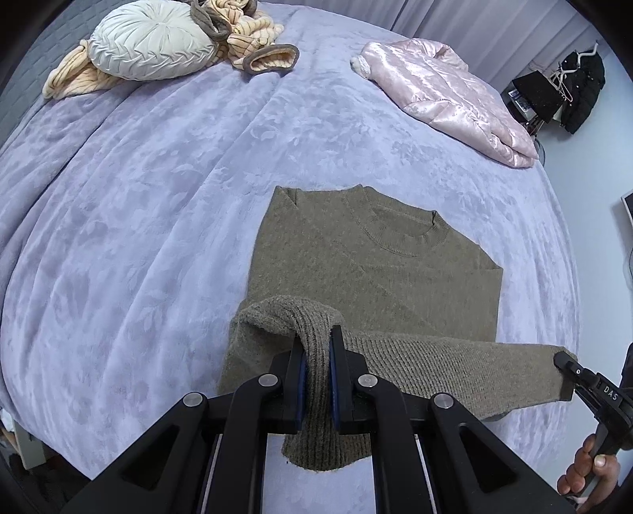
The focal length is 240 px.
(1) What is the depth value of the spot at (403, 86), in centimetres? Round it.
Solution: 47 centimetres
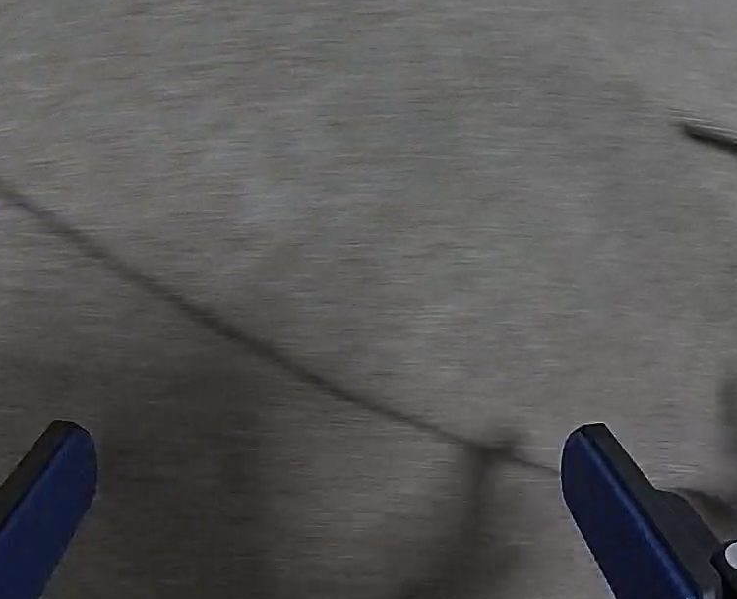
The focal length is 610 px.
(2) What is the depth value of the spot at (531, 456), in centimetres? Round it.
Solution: 16 centimetres
